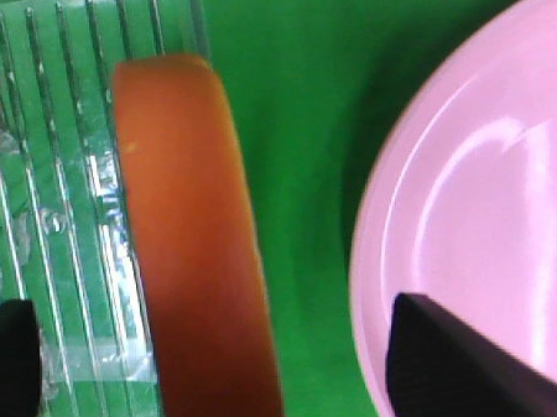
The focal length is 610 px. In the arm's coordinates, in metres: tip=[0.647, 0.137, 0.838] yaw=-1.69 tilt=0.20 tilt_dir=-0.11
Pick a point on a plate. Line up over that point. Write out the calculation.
Plate: at (484, 215)
Going straight down, the gripper lands at: (211, 339)
Error right in the image ~ 0.099 m
Error up in the image ~ 0.005 m
Image right, in the arm's axes = (cos(yaw), sin(yaw)) = (cos(-1.69), sin(-1.69)) = (-0.119, -0.993)
Image up, in the arm's axes = (-sin(yaw), cos(yaw)) = (0.993, -0.119)
Move = error right * image right + error up * image up = 0.099 * (-0.119, -0.993) + 0.005 * (0.993, -0.119) = (-0.007, -0.099) m
Goal = tip + move = (0.647, 0.137) + (-0.007, -0.099) = (0.640, 0.038) m
Distance to move = sqrt((-0.007)**2 + (-0.099)**2) = 0.099 m
Already lined up (within 0.02 m)? 0.099 >= 0.02, so no
